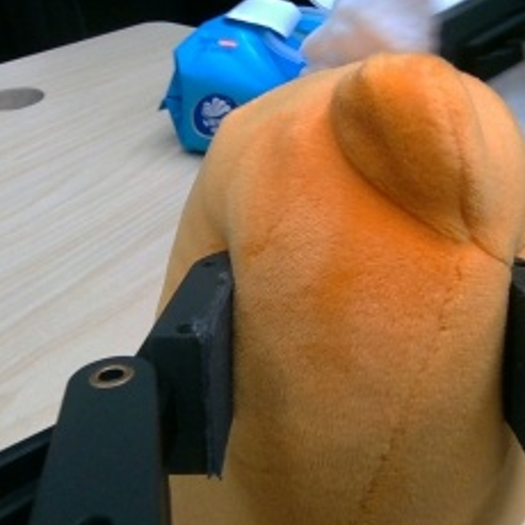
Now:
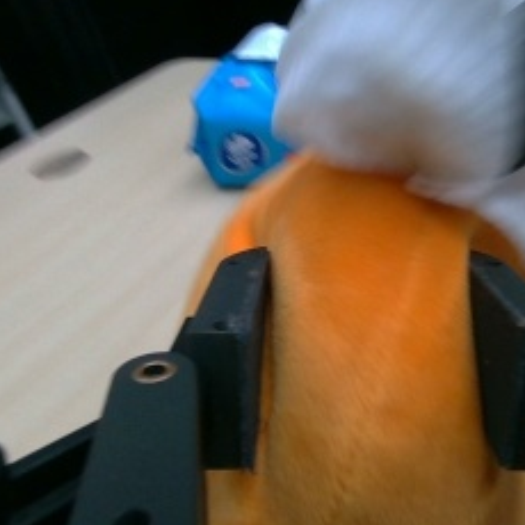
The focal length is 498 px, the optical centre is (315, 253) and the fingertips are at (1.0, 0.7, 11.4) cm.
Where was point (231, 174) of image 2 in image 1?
[204, 139]
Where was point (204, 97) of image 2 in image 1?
[185, 50]
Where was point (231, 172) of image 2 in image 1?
[204, 137]
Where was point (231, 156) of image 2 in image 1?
[207, 120]
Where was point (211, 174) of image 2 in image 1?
[180, 136]
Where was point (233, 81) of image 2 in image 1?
[220, 40]
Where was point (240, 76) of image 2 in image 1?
[229, 36]
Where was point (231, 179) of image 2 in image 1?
[203, 145]
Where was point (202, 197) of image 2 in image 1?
[168, 158]
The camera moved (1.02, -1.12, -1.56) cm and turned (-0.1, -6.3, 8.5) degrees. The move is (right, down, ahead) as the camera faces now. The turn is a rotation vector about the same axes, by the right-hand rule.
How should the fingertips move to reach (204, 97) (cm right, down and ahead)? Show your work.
Same point in image 1: (185, 50)
Lens distortion: small
With the camera's turn undone = (185, 50) rotated by (0.1, 6.3, -8.5) degrees = (214, 71)
Shift in y = 71 - 97 = -26 px
Pixels from centre = 71 - 253 = -182 px
Depth = (focal length * move down - pixels from centre * move ahead) / shift = (498 * (-1.12) - (-182) * (-1.56)) / (-26) = (-557.76 - 283.92) / (-26) = -841.68 / (-26) = 32.4 cm
Right of the camera ~ -7.3 cm
Down from the camera ~ -10.3 cm
From the fingertips = (right, down, depth) - fingertips = (-7.3, -10.3, 32.4) - (1.0, 0.7, 11.4) = (-8.3, -11.0, 21.0) cm
Between the fingers? no
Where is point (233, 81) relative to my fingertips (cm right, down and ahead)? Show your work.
Same point in image 1: (220, 40)
Lens distortion: small
With the camera's turn undone = (220, 40) rotated by (0.1, 6.3, -8.5) degrees = (246, 55)
Shift in y = 55 - 81 = -26 px
Pixels from centre = 55 - 253 = -198 px
Depth = (focal length * move down - pixels from centre * move ahead) / shift = (498 * (-1.12) - (-198) * (-1.56)) / (-26) = (-557.76 - 308.88) / (-26) = -866.64 / (-26) = 33.3 cm
Right of the camera = (x - centre x) * depth / focal length = (233 - 315) * 33.3 / 498 = -5.5 cm
Down from the camera = (y - centre y) * depth / focal length = (81 - 253) * 33.3 / 498 = -11.5 cm
From the fingertips = (right, down, depth) - fingertips = (-5.5, -11.5, 33.3) - (1.0, 0.7, 11.4) = (-6.5, -12.2, 21.9) cm
Between the fingers? no
